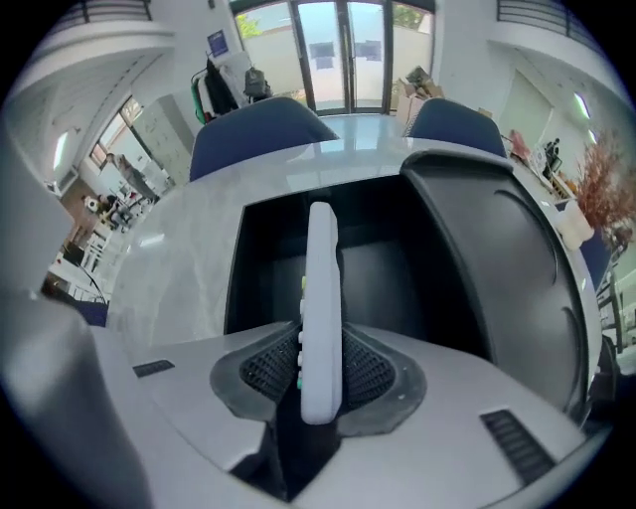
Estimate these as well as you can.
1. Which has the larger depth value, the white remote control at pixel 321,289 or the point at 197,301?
the point at 197,301
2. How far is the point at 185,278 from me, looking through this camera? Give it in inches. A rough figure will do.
6in
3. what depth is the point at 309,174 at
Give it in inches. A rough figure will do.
8in
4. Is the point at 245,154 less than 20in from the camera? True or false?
true
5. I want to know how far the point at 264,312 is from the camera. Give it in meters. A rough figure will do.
0.11m
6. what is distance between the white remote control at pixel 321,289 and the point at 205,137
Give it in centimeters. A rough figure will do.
44cm
